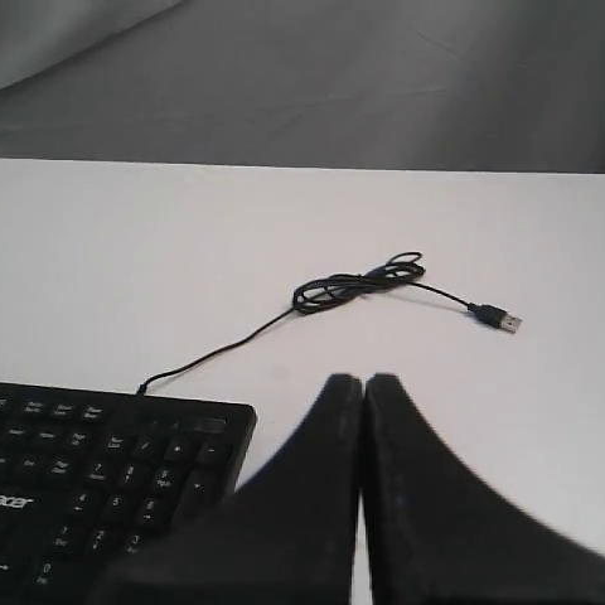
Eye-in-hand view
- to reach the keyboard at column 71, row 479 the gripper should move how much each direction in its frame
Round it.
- Left: 16 cm / down: 15 cm / forward: 19 cm.
